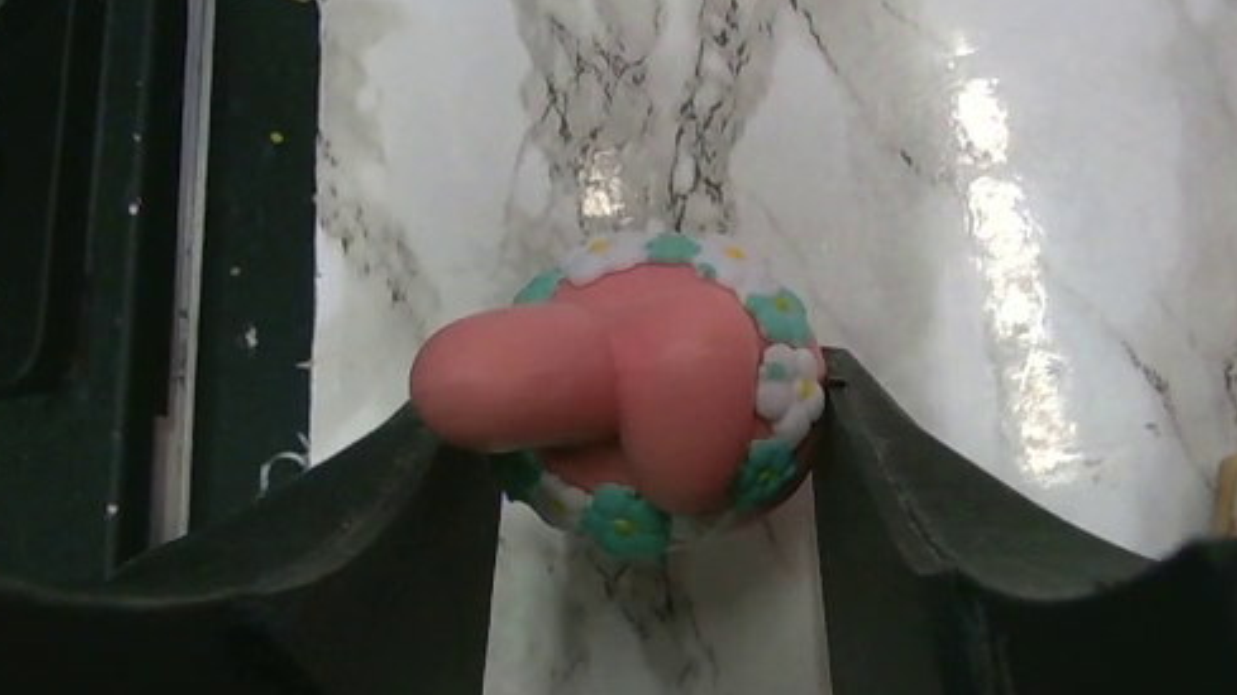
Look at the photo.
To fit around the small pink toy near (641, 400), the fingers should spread 0.04 m.
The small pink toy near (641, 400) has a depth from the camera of 0.11 m.
